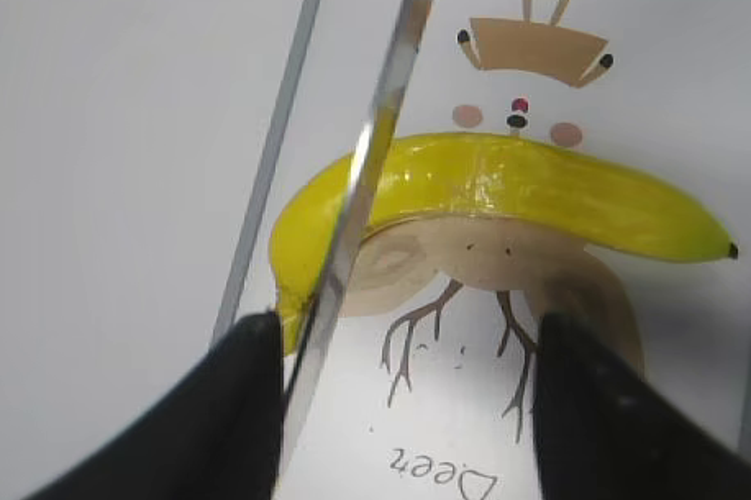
Project the fingertip-to-banana @ column 487, row 176 vector onto the approach axis: how long is it, in centimeters? A rough figure will do. Leave out the unit. 19
how much distance between gripper fingers and the blade @ column 377, row 131
Measure in centimeters. A rough figure will do. Leave out the unit. 24
Relative to the hand, does the banana @ column 487, row 176 fall on the left or right? right
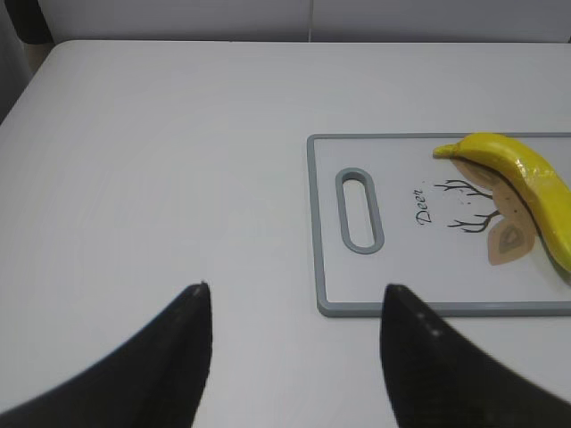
Project the fingertip-to-banana @ column 546, row 195 vector onto the approach axis: how long is it, in centimeters? A rough figure will do. Leave out the unit. 29
Relative to the hand, does the banana @ column 546, row 195 fall on the left or right? right
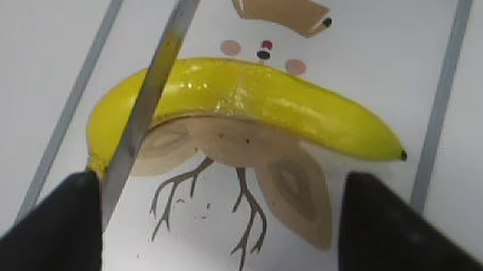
Project the fingertip-to-banana @ column 230, row 88 vector onto the approach axis: how long is it, in centimeters? A rough figure will do. Leave out the unit. 21
Relative to the hand, does the banana @ column 230, row 88 fall on the left or right? right
